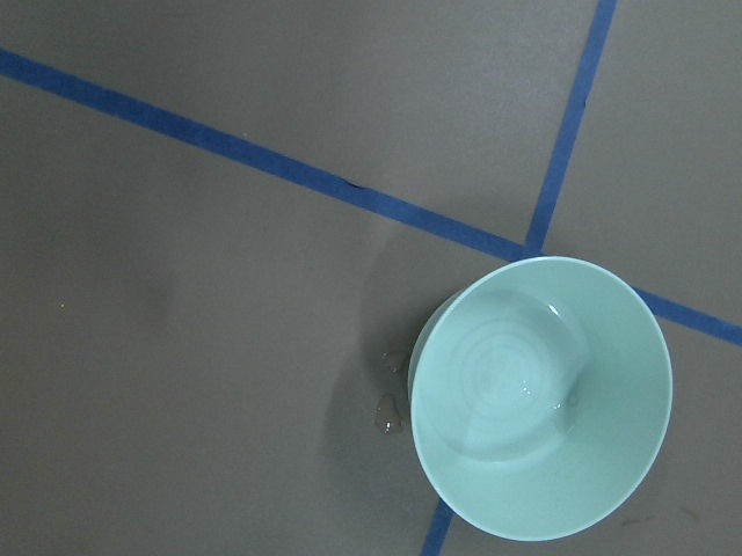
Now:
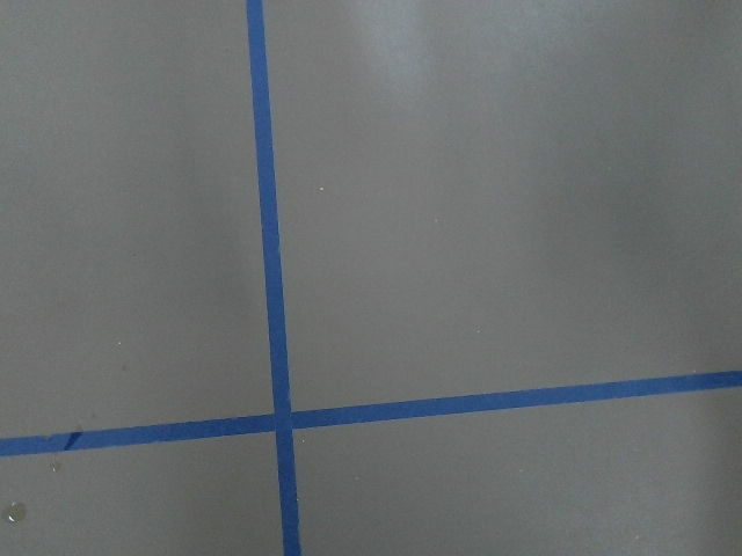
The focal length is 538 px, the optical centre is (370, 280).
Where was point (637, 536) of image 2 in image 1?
[64, 304]
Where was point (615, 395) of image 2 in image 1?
[119, 114]
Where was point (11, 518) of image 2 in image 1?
out of view
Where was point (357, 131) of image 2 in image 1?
out of view
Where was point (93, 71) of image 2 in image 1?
out of view
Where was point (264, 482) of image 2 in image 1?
out of view
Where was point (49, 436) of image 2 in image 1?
out of view
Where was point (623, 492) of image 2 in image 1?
[70, 241]
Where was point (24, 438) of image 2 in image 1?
out of view
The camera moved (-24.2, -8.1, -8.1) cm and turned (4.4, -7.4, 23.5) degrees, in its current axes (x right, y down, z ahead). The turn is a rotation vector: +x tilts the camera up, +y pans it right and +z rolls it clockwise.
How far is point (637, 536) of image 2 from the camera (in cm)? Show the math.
Same point in image 1: (64, 304)
Lens distortion: small
With the camera's turn undone = (64, 304) rotated by (-4.4, 7.4, -23.5) degrees = (186, 443)
Parallax in x = 186 - 637 = -451 px
Pixels from centre = 186 - 370 = -184 px
Depth = (focal length · move right - pixels from centre · move ahead) / parallax = (538 · (-24.2) - (-184) · (-8.1)) / (-451) = (-13019.6 - 1490.4) / (-451) = -14510 / (-451) = 32.2 cm
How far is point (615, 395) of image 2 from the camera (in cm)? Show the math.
Same point in image 1: (119, 114)
Lens distortion: small
With the camera's turn undone = (119, 114) rotated by (-4.4, 7.4, -23.5) degrees = (167, 257)
Parallax in x = 167 - 615 = -448 px
Pixels from centre = 167 - 370 = -203 px
Depth = (focal length · move right - pixels from centre · move ahead) / parallax = (538 · (-24.2) - (-203) · (-8.1)) / (-448) = (-13019.6 - 1644.3) / (-448) = -14663.9 / (-448) = 32.7 cm
